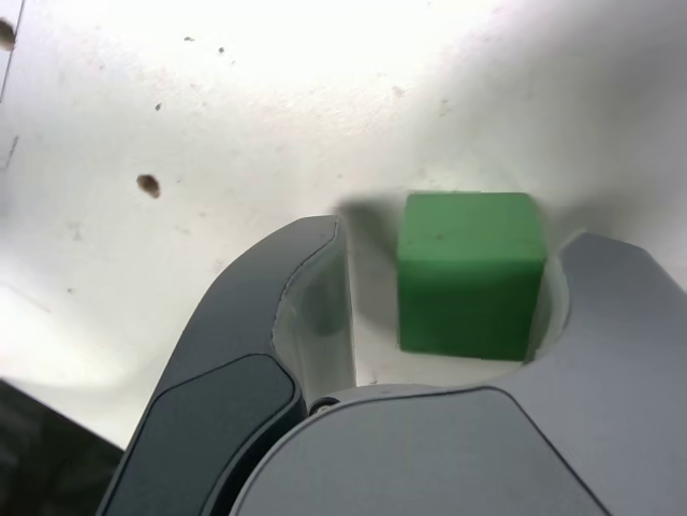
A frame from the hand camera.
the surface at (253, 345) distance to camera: 3 inches
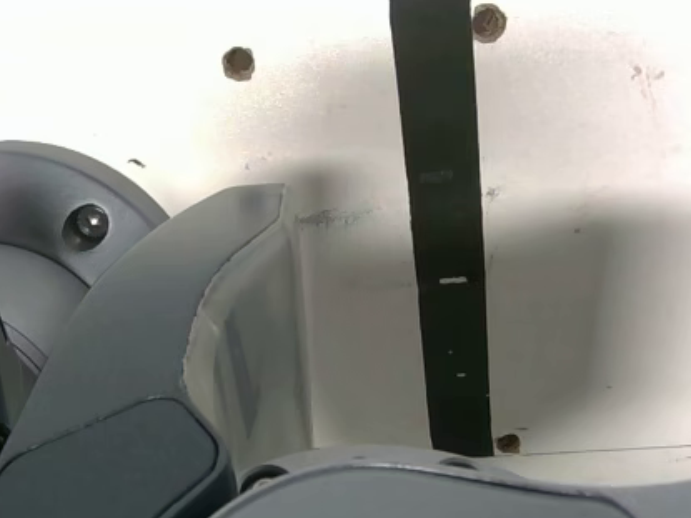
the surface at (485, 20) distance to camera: 7 inches
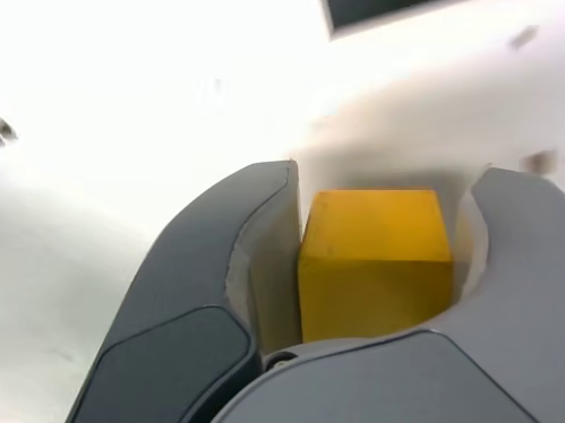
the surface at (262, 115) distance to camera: 8 inches
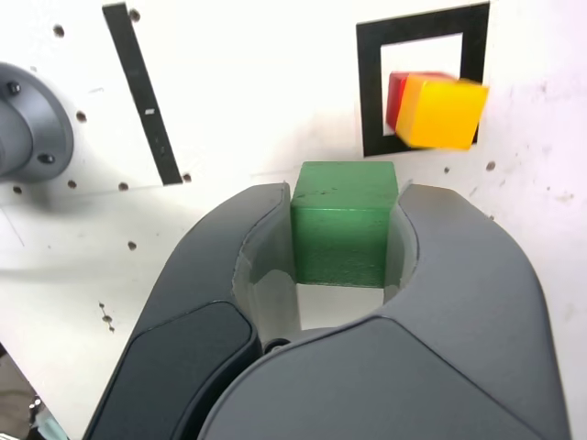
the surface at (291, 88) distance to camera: 12 inches
